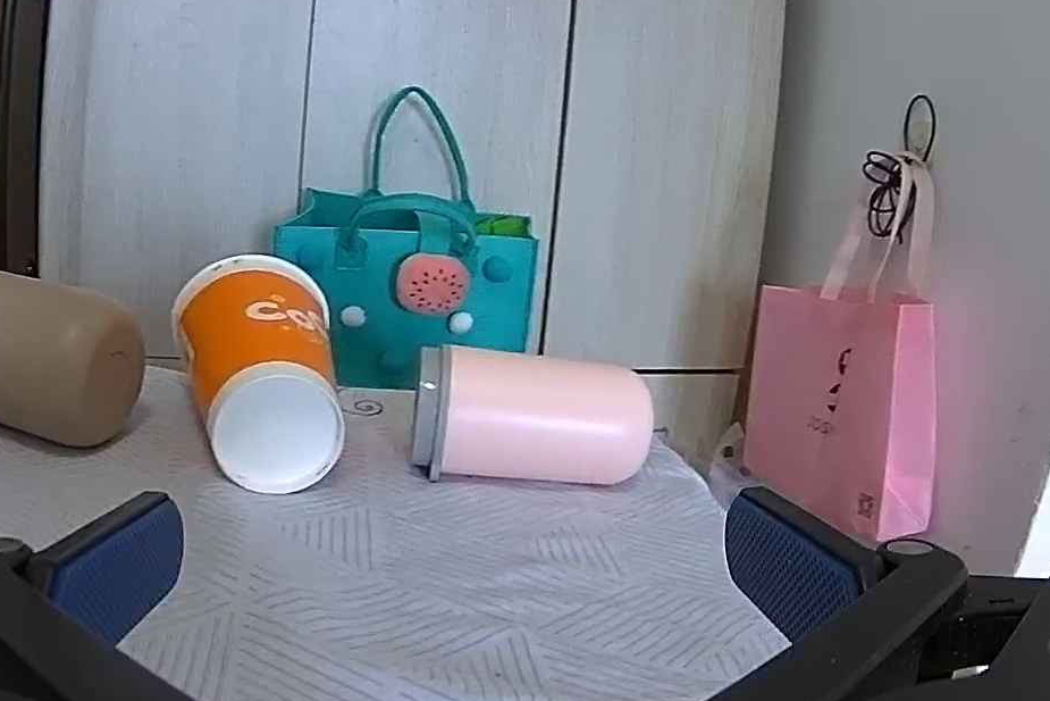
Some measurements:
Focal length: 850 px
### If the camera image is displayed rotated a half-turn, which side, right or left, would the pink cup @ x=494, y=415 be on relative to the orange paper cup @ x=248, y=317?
left

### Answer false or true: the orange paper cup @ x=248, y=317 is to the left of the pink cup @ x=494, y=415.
true

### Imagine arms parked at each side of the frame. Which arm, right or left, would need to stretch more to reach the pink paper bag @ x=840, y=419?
left

